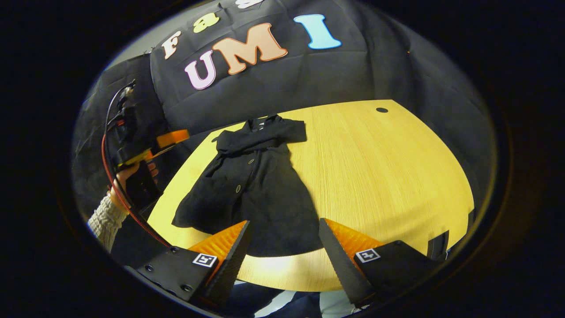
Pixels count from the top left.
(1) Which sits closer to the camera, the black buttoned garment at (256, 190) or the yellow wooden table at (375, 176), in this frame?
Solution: the yellow wooden table
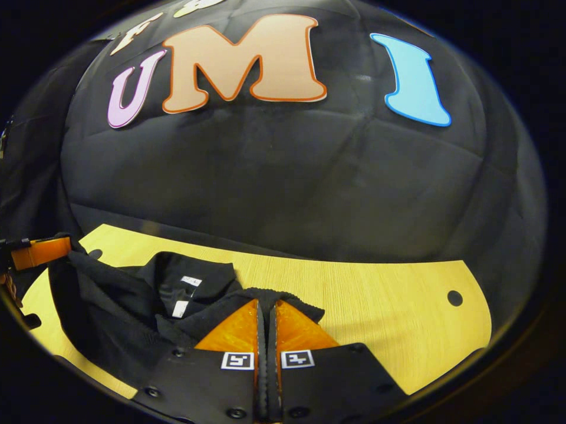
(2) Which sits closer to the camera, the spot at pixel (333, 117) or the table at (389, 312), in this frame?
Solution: the table at (389, 312)
